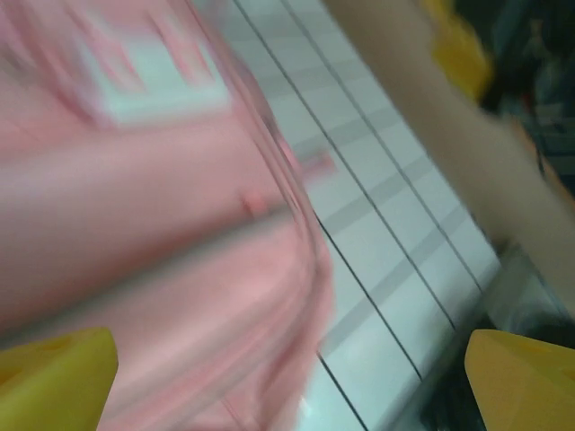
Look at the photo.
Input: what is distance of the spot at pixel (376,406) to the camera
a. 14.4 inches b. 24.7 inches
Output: a.
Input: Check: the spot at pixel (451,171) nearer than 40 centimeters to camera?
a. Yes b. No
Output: b.
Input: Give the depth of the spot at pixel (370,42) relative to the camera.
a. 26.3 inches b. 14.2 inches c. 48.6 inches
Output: a.
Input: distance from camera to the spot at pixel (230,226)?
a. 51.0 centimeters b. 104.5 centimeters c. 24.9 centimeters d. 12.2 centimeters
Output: c.
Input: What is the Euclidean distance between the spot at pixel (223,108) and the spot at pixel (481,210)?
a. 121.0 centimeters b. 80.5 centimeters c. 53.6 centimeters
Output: c.
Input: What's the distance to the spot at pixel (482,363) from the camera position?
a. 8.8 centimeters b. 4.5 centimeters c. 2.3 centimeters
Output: a.
